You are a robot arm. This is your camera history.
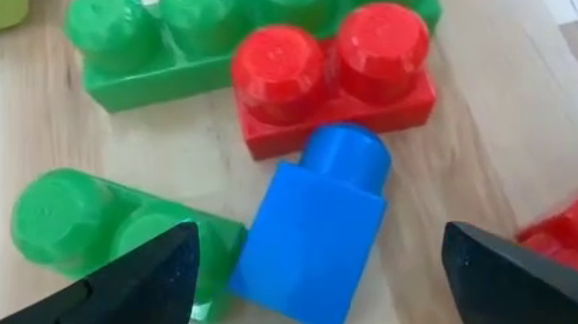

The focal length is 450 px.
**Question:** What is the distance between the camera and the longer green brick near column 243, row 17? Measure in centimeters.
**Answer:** 14.7

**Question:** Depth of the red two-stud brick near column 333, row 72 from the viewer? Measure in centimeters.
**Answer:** 14.2

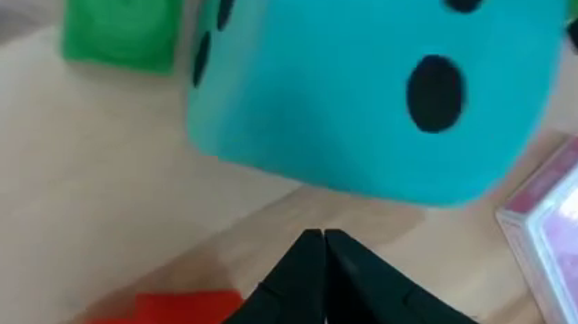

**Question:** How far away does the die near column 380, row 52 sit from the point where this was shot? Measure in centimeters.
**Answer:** 8.5

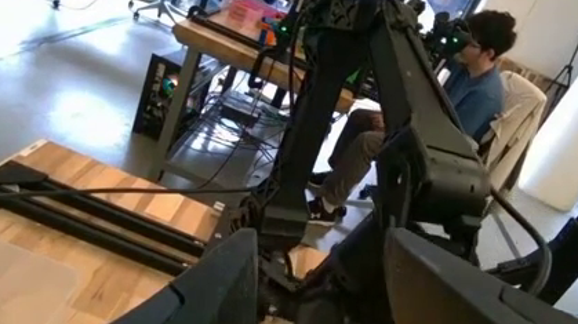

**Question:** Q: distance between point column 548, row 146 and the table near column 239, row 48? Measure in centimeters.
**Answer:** 348.5

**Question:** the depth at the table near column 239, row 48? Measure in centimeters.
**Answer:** 177.4

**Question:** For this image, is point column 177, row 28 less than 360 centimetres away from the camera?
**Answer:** yep

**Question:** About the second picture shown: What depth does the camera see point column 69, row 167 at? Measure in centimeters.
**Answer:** 14.1

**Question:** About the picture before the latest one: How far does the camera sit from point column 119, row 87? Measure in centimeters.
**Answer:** 14.3

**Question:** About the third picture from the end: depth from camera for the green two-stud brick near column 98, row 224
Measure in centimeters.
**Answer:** 12.1

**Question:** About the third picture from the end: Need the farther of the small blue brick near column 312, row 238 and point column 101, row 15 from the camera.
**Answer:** point column 101, row 15

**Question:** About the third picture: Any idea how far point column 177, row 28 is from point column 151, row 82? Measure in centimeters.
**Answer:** 75.8

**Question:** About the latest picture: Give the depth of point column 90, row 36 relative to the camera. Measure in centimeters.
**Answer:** 366.1

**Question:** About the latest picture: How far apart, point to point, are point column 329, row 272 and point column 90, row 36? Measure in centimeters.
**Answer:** 385.3

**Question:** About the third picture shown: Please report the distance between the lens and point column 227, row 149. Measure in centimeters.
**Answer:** 255.8

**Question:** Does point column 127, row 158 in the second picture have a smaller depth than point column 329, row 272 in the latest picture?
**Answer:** yep

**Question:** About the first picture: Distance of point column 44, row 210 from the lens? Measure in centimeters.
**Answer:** 12.2

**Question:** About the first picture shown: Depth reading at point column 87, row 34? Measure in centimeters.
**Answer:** 14.0

